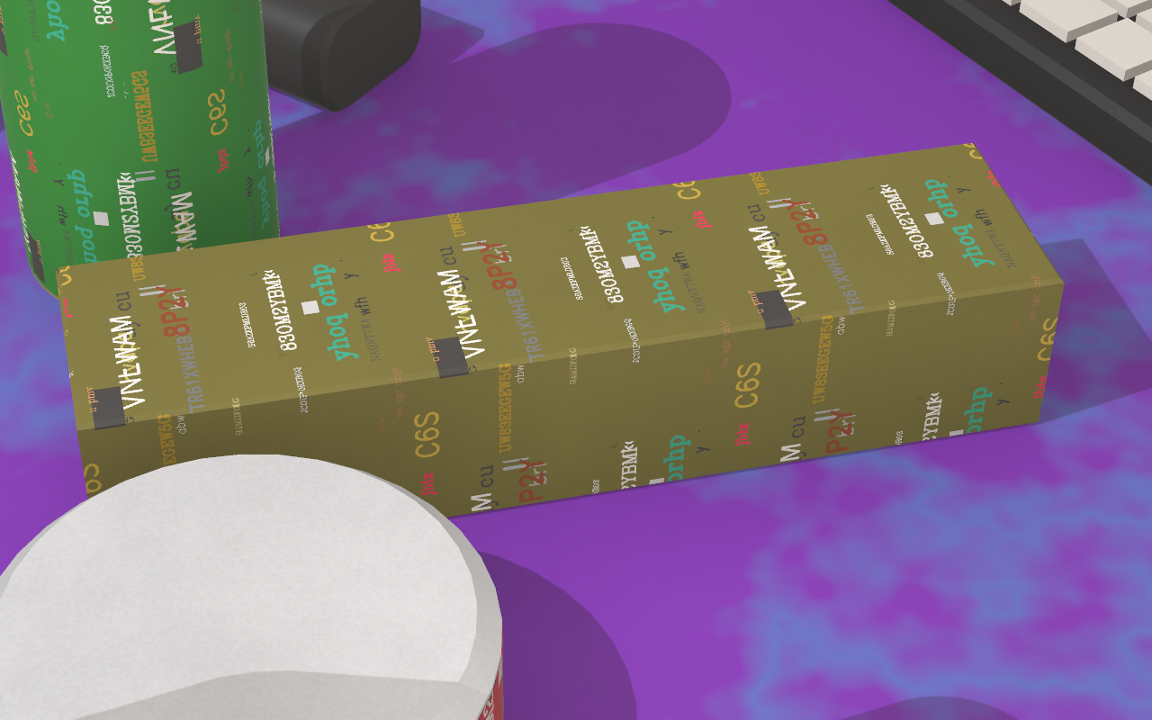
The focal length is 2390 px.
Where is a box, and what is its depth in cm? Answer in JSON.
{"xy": [580, 335], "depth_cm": 43.4}
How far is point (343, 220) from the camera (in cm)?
52.0
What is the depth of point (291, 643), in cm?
37.8
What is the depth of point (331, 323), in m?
0.436
